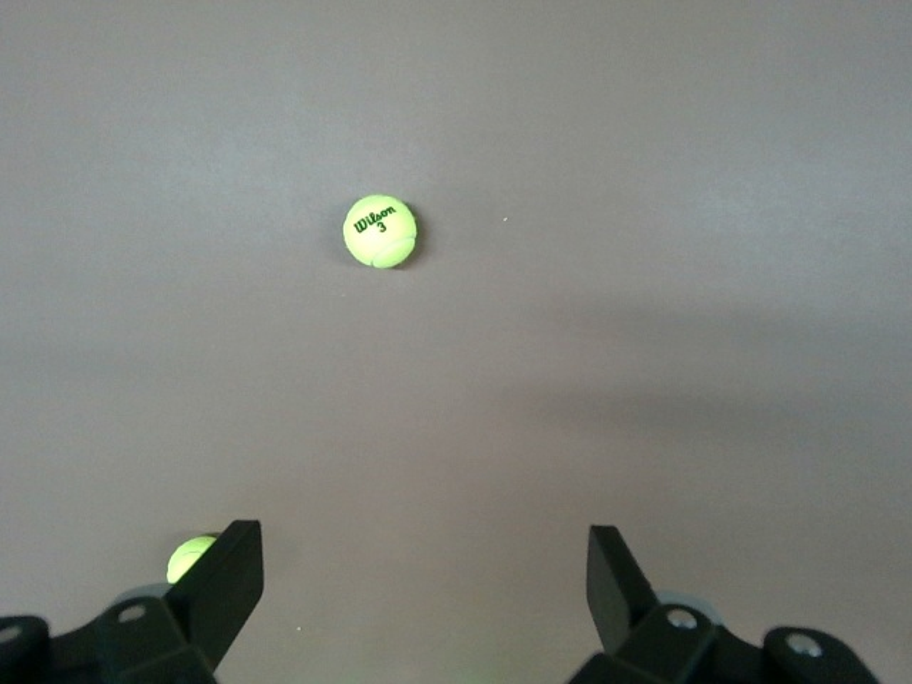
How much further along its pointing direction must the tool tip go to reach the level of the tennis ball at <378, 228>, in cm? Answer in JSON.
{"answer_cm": 35.2}
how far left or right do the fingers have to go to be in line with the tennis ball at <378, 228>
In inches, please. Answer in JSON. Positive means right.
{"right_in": -2.6}
